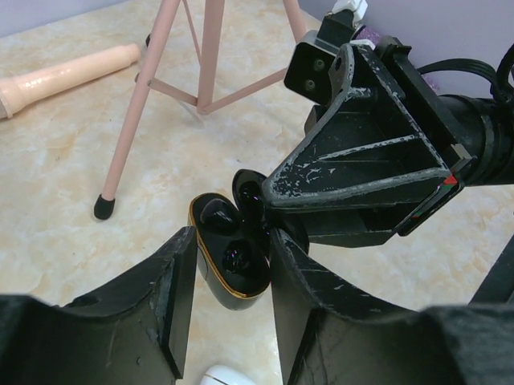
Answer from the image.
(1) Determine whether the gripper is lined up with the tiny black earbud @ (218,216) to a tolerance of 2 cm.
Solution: Yes.
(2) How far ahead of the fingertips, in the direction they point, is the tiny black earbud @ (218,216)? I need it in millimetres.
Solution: 8 mm.
